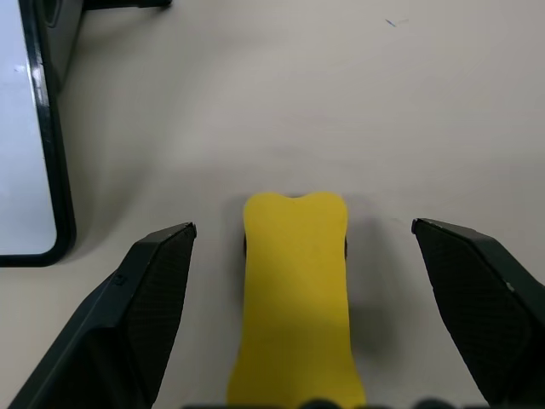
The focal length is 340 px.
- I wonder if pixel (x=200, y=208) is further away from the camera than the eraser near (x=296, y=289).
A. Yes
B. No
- A. Yes
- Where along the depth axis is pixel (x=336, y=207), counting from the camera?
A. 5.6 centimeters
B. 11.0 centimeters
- B. 11.0 centimeters
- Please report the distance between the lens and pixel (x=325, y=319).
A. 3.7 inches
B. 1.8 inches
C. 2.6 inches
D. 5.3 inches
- A. 3.7 inches
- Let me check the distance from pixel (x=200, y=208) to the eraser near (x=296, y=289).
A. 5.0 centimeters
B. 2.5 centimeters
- A. 5.0 centimeters
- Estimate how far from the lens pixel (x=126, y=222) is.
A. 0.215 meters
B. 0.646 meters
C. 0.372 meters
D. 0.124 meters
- D. 0.124 meters
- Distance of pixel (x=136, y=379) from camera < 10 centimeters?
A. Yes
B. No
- A. Yes
